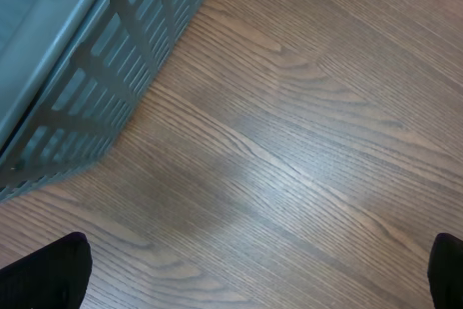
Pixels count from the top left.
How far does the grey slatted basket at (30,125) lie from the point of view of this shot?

15.1 cm

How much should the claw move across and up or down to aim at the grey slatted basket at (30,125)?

Left: 10.4 cm and up: 1.1 cm

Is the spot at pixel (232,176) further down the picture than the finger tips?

No

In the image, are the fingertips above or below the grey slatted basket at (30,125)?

Below

